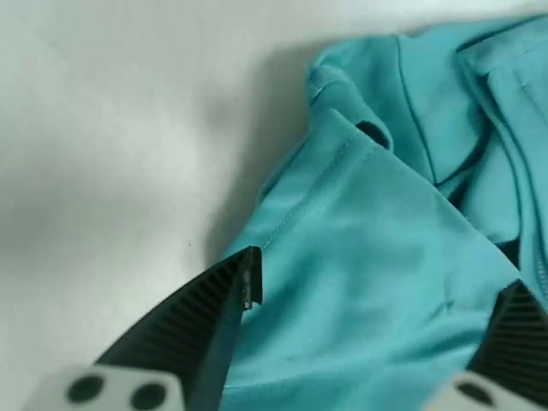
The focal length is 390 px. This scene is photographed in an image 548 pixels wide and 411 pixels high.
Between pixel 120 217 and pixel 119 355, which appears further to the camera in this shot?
pixel 120 217

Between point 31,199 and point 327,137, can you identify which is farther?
point 31,199

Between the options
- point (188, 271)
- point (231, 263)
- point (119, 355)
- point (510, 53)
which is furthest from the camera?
point (188, 271)

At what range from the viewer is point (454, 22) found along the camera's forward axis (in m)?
0.15

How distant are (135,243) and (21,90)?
0.07 meters

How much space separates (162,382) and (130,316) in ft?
0.39

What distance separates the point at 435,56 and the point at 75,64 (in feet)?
0.46

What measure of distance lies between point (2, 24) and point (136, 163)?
0.07 meters

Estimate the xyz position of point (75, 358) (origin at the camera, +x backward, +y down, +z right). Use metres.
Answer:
(-0.187, 0.074, -0.100)

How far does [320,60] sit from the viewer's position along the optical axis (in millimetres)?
151

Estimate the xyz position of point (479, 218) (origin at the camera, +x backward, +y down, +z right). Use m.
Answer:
(-0.150, 0.005, 0.076)

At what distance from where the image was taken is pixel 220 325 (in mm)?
98

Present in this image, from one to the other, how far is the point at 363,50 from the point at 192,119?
0.07 meters

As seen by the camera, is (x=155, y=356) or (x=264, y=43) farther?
(x=264, y=43)

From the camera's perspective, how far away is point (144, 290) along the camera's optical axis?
0.586ft

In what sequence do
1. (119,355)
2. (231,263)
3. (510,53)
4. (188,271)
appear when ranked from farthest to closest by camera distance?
1. (188,271)
2. (510,53)
3. (231,263)
4. (119,355)

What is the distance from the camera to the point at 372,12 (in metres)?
0.15

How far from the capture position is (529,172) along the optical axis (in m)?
0.15

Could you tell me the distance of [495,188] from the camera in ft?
0.48

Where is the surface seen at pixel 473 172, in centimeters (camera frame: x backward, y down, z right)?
(-15.1, -1.3, 7.5)

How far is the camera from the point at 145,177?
0.537ft

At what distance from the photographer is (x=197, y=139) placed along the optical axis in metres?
0.16
